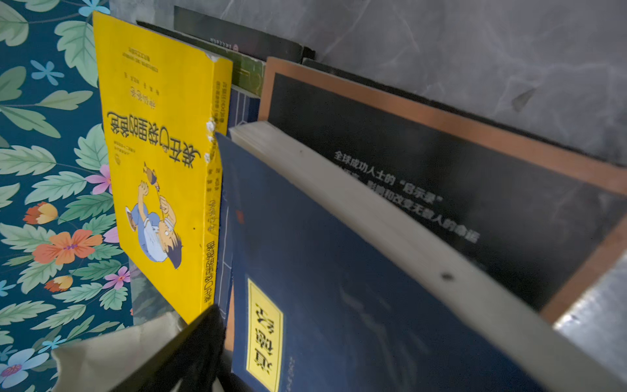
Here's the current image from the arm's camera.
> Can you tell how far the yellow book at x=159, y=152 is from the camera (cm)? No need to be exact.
15
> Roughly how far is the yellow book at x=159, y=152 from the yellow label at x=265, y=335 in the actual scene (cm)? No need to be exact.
13
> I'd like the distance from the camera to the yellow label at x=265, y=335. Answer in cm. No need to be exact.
12
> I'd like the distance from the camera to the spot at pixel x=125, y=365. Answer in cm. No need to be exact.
27
